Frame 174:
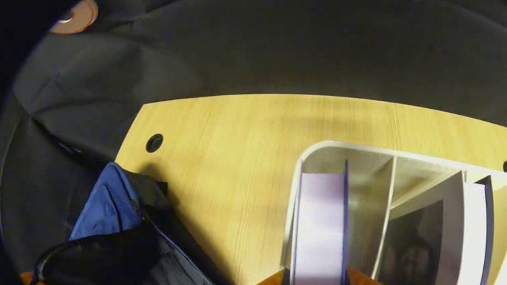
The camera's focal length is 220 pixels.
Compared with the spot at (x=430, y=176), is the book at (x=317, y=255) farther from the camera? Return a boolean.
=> false
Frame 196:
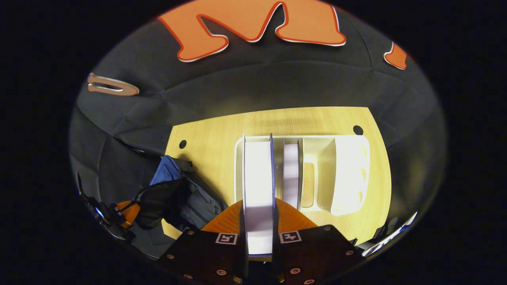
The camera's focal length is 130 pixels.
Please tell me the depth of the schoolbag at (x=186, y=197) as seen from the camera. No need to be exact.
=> About 45 cm.
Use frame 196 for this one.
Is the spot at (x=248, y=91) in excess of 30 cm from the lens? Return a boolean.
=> true
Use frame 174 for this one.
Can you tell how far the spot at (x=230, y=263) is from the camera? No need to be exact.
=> 31 cm, roughly.
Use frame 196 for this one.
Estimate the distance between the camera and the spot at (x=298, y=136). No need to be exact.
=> Its depth is about 29 cm.
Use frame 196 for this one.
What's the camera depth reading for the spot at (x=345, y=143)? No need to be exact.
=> About 26 cm from the camera.
